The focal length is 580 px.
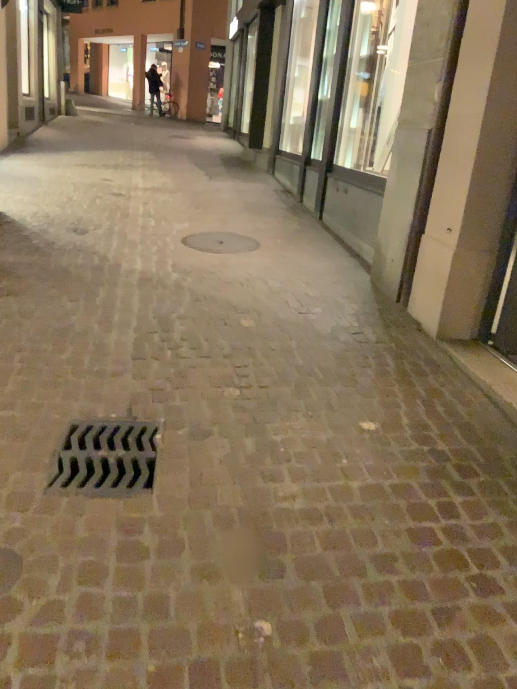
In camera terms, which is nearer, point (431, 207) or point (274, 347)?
point (274, 347)

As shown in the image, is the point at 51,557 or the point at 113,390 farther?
the point at 113,390

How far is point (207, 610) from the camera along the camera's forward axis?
61.5 inches

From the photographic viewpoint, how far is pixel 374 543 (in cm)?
184

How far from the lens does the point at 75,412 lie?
2465 millimetres

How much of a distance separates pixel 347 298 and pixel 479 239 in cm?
101

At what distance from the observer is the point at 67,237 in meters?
4.80

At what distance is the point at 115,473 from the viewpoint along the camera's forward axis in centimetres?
211

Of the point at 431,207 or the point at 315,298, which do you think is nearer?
the point at 431,207

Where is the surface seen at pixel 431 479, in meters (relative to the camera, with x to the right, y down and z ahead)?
(0.65, 0.53, 2.16)

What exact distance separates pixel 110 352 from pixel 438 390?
167cm

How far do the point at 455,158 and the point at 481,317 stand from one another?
94cm

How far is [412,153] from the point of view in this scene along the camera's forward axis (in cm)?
388

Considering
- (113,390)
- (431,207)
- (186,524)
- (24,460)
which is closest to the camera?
(186,524)

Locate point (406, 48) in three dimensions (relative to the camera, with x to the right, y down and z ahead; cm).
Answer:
(104, -201, 401)

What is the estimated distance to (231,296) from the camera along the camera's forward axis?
3.87m

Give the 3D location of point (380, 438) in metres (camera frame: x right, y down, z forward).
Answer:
(0.51, 0.42, 2.41)

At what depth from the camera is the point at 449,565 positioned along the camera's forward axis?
5.82 feet

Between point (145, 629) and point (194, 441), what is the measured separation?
0.90m

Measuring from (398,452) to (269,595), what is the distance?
914 millimetres

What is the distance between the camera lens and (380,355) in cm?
317

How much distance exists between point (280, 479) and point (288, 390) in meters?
0.70

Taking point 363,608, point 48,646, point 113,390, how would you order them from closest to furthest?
point 48,646 → point 363,608 → point 113,390
